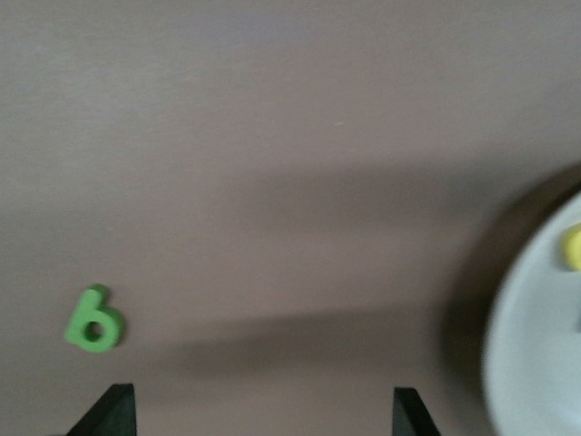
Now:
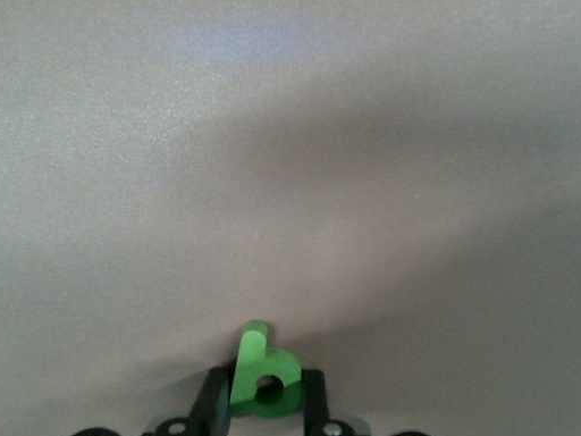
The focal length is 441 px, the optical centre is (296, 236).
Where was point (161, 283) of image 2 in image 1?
[38, 245]
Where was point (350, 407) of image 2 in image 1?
[150, 357]
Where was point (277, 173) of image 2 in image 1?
[128, 192]
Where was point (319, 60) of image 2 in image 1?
[166, 129]
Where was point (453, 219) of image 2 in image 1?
[236, 247]
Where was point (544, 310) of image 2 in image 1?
[287, 319]
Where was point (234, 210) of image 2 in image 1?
[96, 209]
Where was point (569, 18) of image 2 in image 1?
[322, 142]
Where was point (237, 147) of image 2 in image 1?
[105, 169]
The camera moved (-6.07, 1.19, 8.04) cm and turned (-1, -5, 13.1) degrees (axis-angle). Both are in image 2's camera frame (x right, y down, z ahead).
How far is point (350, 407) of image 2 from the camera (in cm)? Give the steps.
Same point in image 1: (150, 357)
Lens distortion: small
With the camera's turn undone = (150, 357) rotated by (1, 5, -13.1) degrees = (221, 371)
Shift in x = 221 - 350 = -129 px
Pixels from centre = 221 - 296 = -75 px
Depth = (focal length * move right - pixels from centre * move ahead) / shift = (441 * (-6.07) - (-75) * 8.04) / (-129) = (-2676.87 - (-603)) / (-129) = -2073.87 / (-129) = 16.1 cm
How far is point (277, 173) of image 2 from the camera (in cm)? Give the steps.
Same point in image 1: (128, 192)
Lens distortion: small
With the camera's turn undone = (128, 192) rotated by (1, 5, -13.1) degrees = (164, 220)
Shift in x = 164 - 277 = -113 px
Pixels from centre = 164 - 296 = -132 px
Depth = (focal length * move right - pixels from centre * move ahead) / shift = (441 * (-6.07) - (-132) * 8.04) / (-113) = (-2676.87 - (-1061.28)) / (-113) = -1615.59 / (-113) = 14.3 cm
